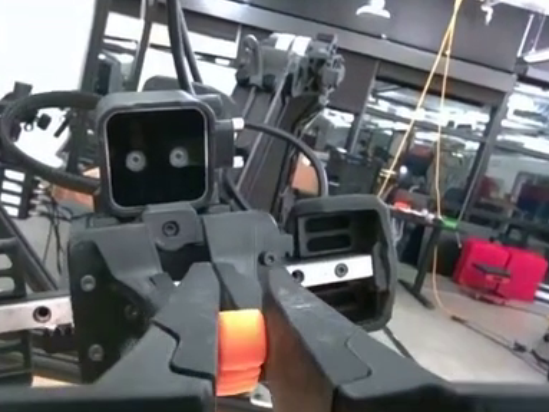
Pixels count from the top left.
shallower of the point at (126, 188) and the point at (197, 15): The point at (126, 188)
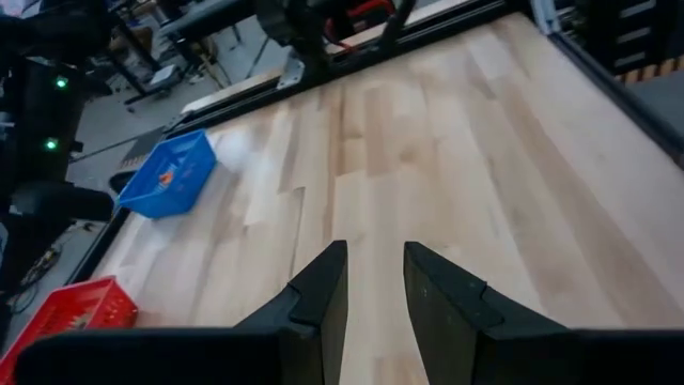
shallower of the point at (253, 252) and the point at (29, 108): The point at (29, 108)
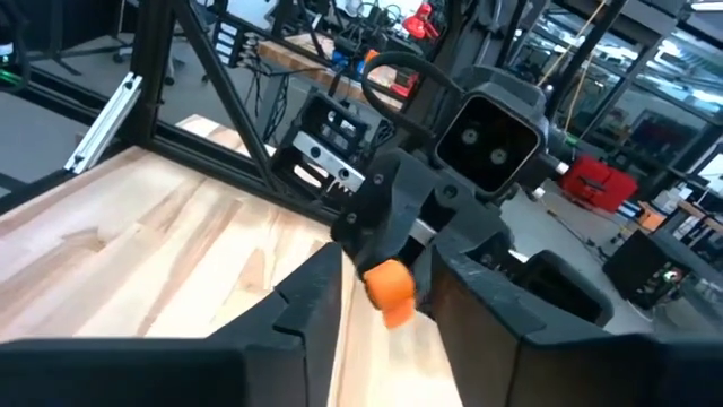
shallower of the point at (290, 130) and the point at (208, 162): The point at (290, 130)
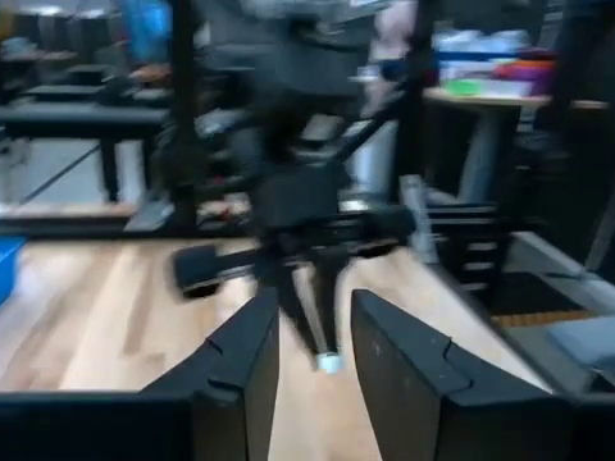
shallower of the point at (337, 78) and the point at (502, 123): The point at (337, 78)
